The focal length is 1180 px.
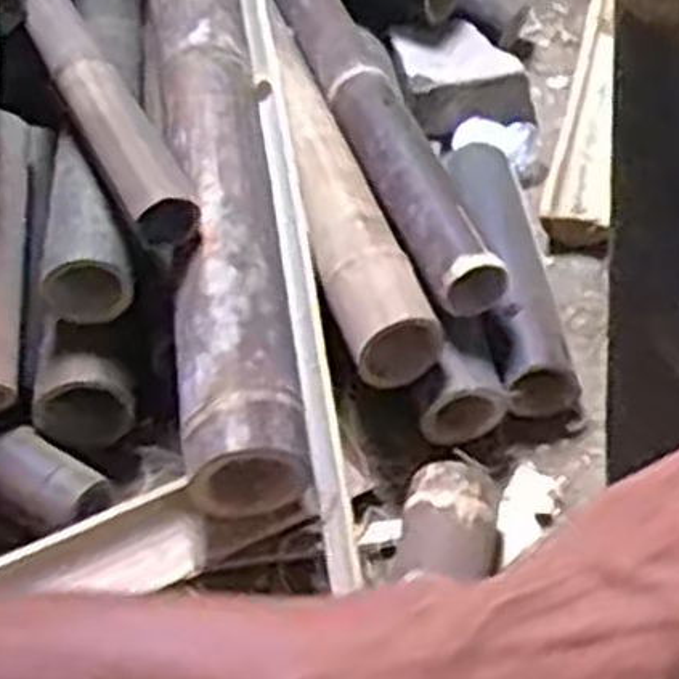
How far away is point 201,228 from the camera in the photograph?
0.878 m

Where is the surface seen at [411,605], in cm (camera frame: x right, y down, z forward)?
(2.3, 8.2, 38.9)

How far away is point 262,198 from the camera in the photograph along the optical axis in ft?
3.024

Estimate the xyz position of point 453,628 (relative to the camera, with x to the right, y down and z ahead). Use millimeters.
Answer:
(35, 86, 378)

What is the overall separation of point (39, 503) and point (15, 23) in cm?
41.3

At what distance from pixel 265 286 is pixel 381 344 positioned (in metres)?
0.094

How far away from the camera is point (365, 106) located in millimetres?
1012

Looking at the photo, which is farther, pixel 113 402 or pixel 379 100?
pixel 379 100

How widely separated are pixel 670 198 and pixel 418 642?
0.235 metres

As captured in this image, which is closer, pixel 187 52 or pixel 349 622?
pixel 349 622

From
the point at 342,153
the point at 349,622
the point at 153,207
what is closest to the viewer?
the point at 349,622

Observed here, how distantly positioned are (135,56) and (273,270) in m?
0.346

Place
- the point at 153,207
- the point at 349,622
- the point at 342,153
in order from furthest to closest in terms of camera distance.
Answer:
1. the point at 342,153
2. the point at 153,207
3. the point at 349,622

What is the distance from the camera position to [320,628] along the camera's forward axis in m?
0.387

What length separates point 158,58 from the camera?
3.416 feet

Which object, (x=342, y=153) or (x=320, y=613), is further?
(x=342, y=153)

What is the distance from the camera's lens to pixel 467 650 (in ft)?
1.204

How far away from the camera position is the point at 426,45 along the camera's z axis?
1.168 meters

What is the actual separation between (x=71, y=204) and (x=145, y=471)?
0.693ft

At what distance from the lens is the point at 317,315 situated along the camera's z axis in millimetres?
859

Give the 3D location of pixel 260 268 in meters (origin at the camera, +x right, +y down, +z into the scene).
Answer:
(-0.057, -0.053, 0.872)

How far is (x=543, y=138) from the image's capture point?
3.693 ft

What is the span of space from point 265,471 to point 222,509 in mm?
42
